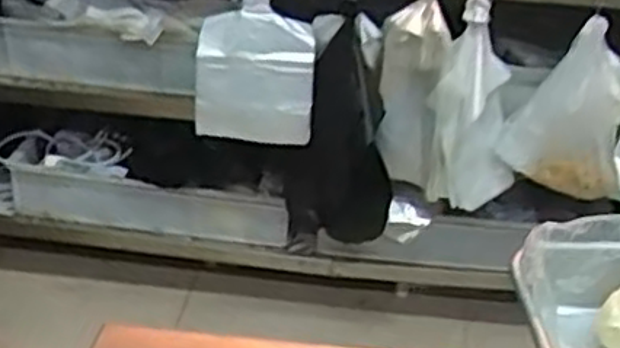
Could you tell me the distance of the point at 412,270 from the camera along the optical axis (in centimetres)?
192.0

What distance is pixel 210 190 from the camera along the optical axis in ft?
6.276

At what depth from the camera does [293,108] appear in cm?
168.4

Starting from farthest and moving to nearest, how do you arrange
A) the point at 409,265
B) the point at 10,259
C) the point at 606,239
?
the point at 10,259, the point at 409,265, the point at 606,239

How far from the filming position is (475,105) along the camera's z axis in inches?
62.08

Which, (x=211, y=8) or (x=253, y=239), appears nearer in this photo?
(x=211, y=8)

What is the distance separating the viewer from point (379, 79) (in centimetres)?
163.2

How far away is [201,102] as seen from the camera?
1725 mm

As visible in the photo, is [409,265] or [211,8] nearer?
[211,8]

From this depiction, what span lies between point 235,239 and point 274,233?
0.090 meters

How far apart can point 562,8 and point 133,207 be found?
955 mm

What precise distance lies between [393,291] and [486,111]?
531 millimetres

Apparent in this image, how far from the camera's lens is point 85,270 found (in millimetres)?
2090

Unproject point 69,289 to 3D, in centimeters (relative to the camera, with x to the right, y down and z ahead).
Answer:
(-54.8, 26.2, 214.3)

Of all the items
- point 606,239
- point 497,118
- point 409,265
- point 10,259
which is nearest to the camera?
point 606,239

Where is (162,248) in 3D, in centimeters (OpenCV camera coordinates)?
(-31.3, 15.8, 198.7)

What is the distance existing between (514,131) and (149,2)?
2.388ft

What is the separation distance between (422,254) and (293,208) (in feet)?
0.917

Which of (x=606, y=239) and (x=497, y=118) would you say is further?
(x=497, y=118)

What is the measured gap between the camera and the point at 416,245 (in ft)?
6.054

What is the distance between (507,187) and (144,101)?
0.707 m

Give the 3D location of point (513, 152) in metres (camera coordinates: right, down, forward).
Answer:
(0.365, -0.039, 1.654)

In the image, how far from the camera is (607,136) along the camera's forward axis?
1.553 m
